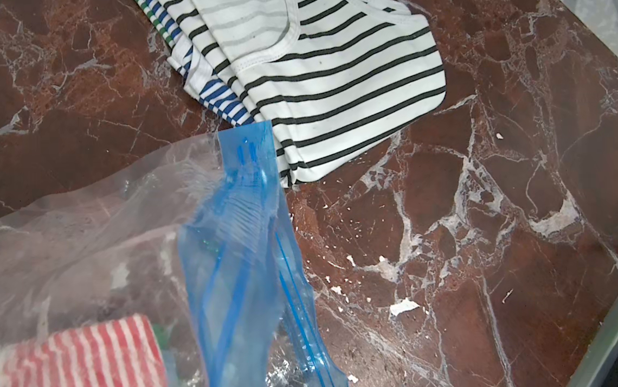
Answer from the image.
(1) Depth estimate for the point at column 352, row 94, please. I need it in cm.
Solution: 35.1 cm
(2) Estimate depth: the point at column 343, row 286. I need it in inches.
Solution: 12.9 in
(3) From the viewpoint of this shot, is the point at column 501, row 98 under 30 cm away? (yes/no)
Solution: no
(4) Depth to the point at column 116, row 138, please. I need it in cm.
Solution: 28.9 cm
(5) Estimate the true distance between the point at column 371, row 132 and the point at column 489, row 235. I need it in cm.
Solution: 15.1 cm
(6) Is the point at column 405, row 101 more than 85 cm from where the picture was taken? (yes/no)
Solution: no
